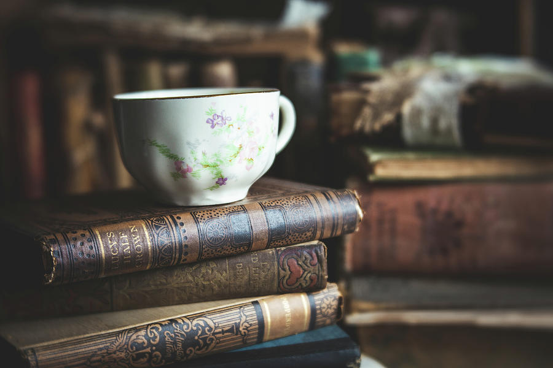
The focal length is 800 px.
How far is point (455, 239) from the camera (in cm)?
64.2
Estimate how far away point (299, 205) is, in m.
0.494
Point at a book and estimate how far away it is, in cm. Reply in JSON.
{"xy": [111, 91], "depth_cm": 90.7}
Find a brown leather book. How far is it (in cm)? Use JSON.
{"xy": [27, 136], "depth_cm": 91.3}
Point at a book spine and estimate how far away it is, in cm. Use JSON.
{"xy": [196, 236], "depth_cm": 46.5}
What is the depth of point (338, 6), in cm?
125.4
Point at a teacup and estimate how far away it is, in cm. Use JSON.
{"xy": [201, 140], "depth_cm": 46.9}
